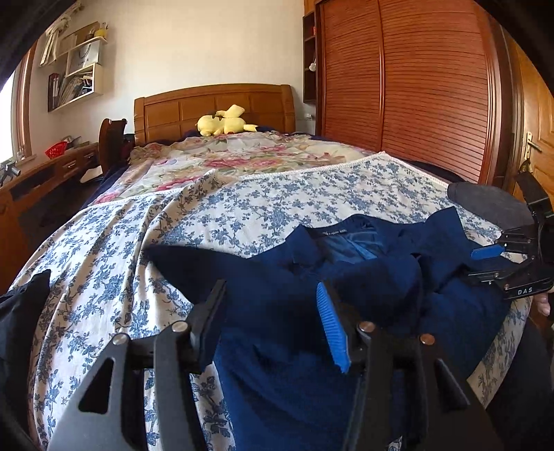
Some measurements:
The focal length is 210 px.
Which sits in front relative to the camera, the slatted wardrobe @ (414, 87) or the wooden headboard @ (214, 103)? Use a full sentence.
Between the slatted wardrobe @ (414, 87) and the wooden headboard @ (214, 103), the one more in the foreground is the slatted wardrobe.
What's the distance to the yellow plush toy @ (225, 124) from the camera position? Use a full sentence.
The camera is separated from the yellow plush toy @ (225, 124) by 58.6in.
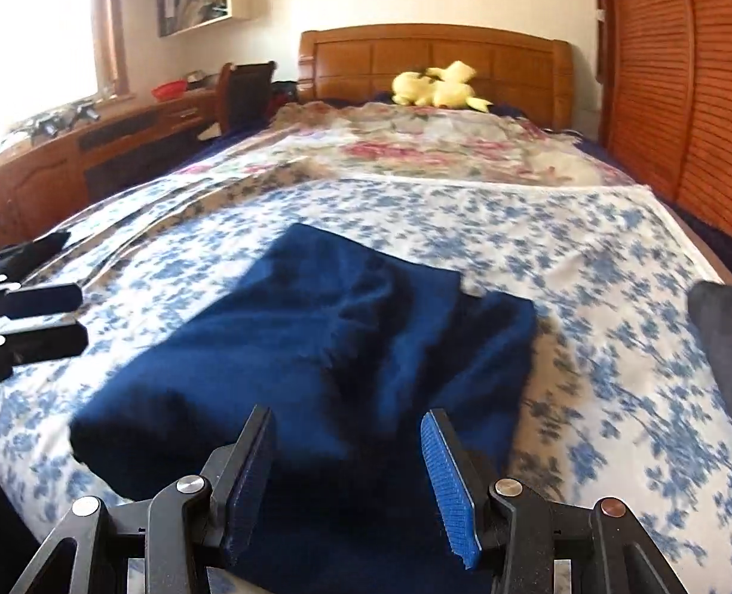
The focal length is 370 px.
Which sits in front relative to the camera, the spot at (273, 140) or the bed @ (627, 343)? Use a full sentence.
Between the spot at (273, 140) and the bed @ (627, 343), the one more in the foreground is the bed @ (627, 343).
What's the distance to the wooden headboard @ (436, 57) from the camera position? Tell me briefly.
The camera is separated from the wooden headboard @ (436, 57) by 61.7in.
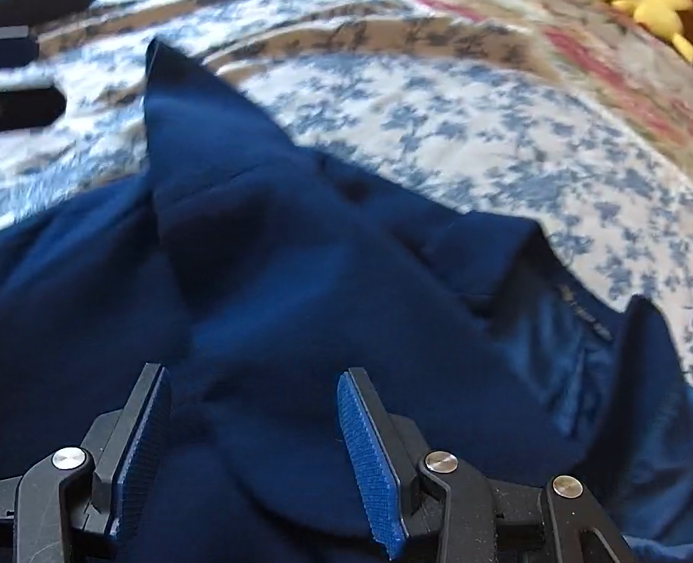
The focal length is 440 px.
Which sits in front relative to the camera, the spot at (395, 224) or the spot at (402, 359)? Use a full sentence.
Between the spot at (395, 224) and the spot at (402, 359), the one more in the foreground is the spot at (402, 359).
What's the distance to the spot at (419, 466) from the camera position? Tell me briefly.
The camera is separated from the spot at (419, 466) by 3.1in.
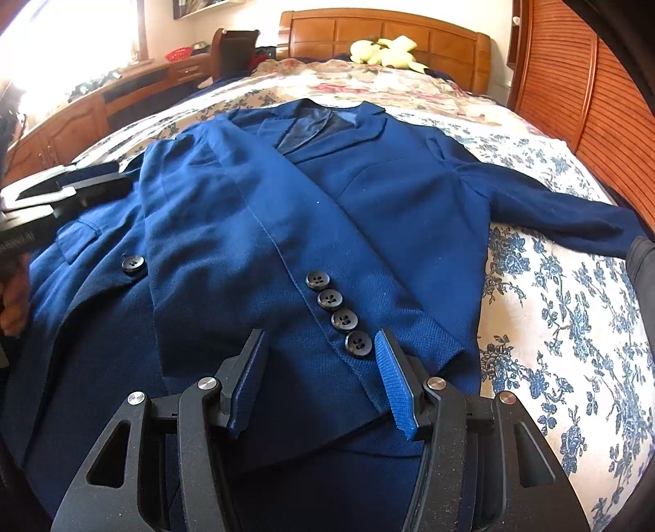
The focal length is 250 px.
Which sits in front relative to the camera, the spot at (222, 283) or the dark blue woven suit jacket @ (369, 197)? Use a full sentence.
Between the spot at (222, 283) and the dark blue woven suit jacket @ (369, 197), the one more in the foreground is the spot at (222, 283).
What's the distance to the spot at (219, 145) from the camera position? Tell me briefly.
The camera is separated from the spot at (219, 145) by 10.8in.
